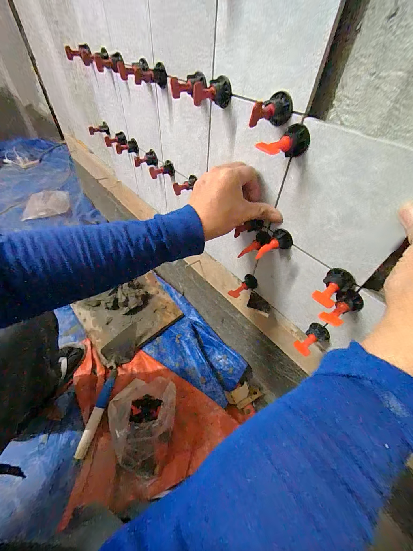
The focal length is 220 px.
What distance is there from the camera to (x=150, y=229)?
0.28 metres

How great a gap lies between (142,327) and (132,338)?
51 mm

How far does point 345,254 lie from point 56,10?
0.93 meters

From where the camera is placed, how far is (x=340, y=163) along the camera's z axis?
0.763ft

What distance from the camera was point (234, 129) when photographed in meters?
0.32

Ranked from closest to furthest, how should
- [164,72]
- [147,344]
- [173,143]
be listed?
[164,72] < [173,143] < [147,344]

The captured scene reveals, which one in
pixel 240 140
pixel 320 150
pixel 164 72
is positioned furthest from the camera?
pixel 164 72

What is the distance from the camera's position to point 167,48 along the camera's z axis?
0.39 meters

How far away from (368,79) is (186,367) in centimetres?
74.4

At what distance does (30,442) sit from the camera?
0.58 meters

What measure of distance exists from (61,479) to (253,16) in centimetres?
93.6

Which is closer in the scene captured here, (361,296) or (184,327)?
(361,296)

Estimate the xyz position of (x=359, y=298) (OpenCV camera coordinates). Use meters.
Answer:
(0.198, 0.030, 0.285)

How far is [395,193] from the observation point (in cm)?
21.0

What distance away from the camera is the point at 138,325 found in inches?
31.38

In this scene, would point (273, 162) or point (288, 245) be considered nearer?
point (273, 162)

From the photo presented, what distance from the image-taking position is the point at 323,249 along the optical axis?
297 millimetres

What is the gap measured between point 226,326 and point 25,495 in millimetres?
629

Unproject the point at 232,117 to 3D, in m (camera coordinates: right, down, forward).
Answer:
(0.036, -0.220, 0.308)

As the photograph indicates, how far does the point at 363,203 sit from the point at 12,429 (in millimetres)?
908

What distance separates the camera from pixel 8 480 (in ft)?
1.75

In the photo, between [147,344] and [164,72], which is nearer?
[164,72]

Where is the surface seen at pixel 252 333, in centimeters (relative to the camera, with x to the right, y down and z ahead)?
(12.1, 15.4, 58.7)
